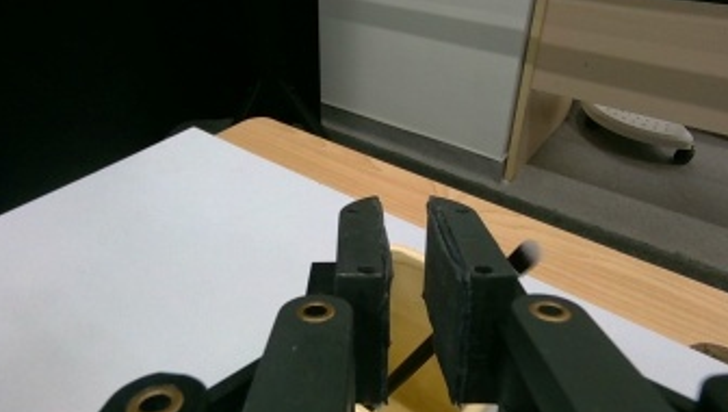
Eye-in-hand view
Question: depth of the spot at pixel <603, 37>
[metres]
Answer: 1.187 metres

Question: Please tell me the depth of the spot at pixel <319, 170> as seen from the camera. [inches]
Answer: 20.4 inches

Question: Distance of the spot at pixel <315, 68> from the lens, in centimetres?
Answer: 150.5 centimetres

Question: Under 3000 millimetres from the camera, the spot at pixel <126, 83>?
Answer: yes

